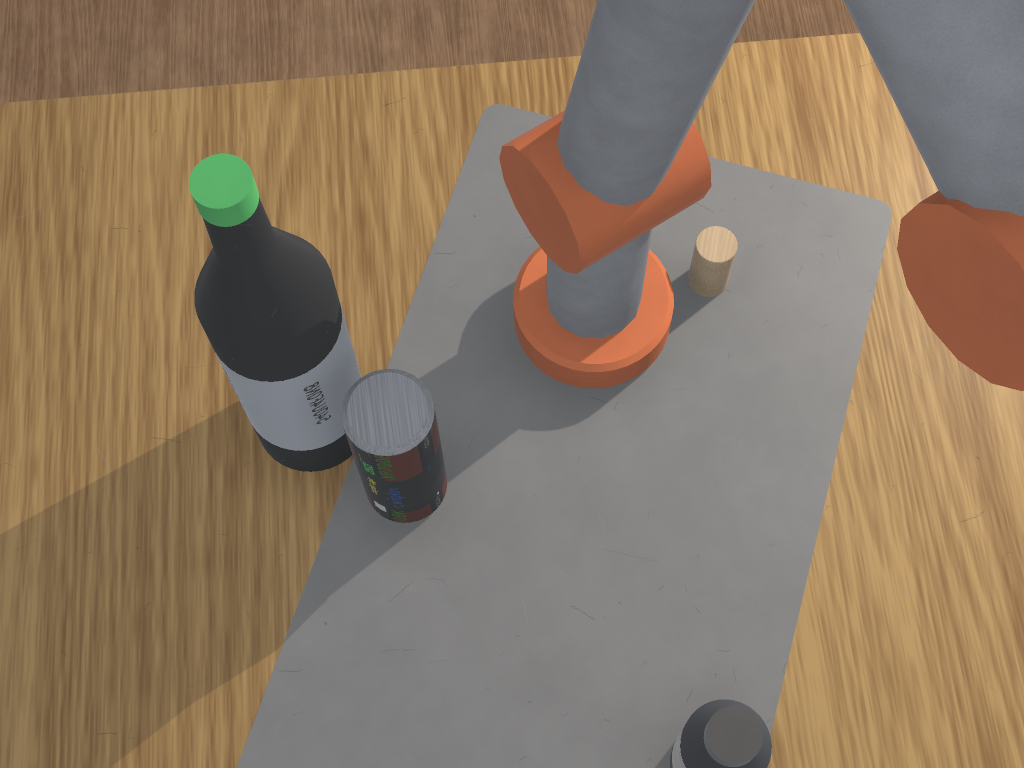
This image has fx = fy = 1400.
**Question:** I'm trying to figure out if the cylinder at 712,261 or the can at 396,444 is closer to the camera. Which?
A. the cylinder B. the can
**Answer:** B.

**Question:** I'm trying to figure out if the surface at 542,425 or the bottle at 273,321 is closer to the camera. Which?
A. the surface at 542,425 B. the bottle at 273,321
**Answer:** B.

**Question:** I'm trying to figure out if the surface at 269,205 or the surface at 426,479 is closer to the camera. Which?
A. the surface at 269,205 B. the surface at 426,479
**Answer:** B.

**Question:** I'm trying to figure out if the surface at 499,177 or the surface at 959,231 is closer to the camera. Which?
A. the surface at 959,231 B. the surface at 499,177
**Answer:** A.

**Question:** What is the depth value of the surface at 538,236?
A. 1623mm B. 806mm
**Answer:** B.

**Question:** please estimate depth for the surface at 329,532
A. 558mm B. 904mm
**Answer:** B.

**Question:** The cylinder at 712,261 to the can at 396,444, how far?
A. 501mm B. 264mm
**Answer:** B.

**Question:** I want to know how far the bottle at 273,321 is from the surface at 959,231.
A. 762mm B. 366mm C. 175mm D. 1589mm
**Answer:** B.

